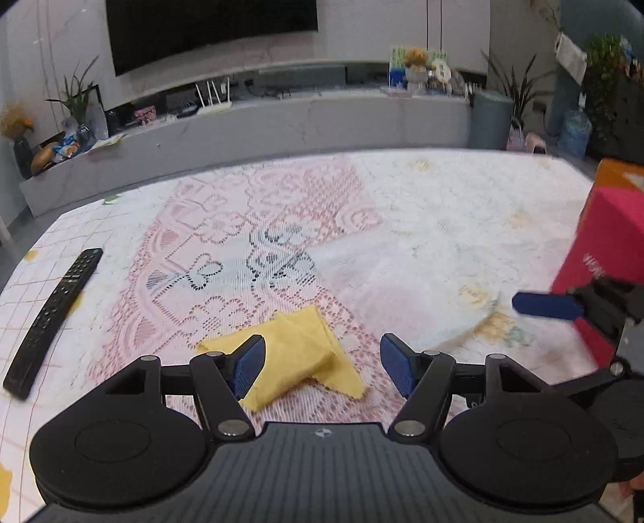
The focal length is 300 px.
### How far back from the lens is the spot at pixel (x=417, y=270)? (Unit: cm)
26.1 cm

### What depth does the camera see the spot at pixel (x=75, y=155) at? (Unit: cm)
129.0 cm

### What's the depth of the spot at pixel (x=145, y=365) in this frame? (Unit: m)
0.080 m

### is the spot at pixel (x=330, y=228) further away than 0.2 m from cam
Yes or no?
yes

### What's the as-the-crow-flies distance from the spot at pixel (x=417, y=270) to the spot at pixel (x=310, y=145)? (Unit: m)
1.437 m

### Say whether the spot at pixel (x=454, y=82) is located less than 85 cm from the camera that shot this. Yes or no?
no

